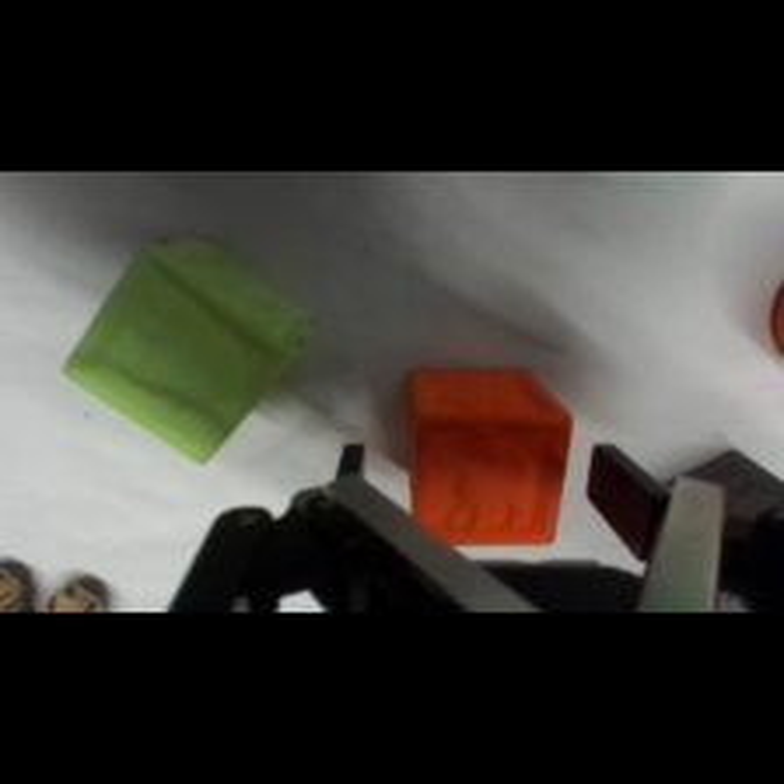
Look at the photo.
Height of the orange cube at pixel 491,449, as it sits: 5 cm
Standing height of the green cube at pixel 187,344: 5 cm
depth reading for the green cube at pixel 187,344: 13 cm
